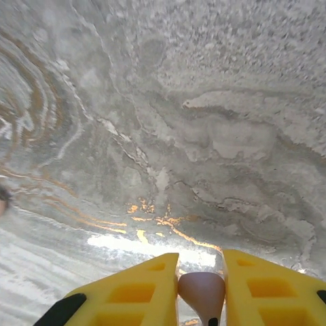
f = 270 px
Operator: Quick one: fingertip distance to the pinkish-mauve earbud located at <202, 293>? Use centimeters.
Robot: around 1.1 cm
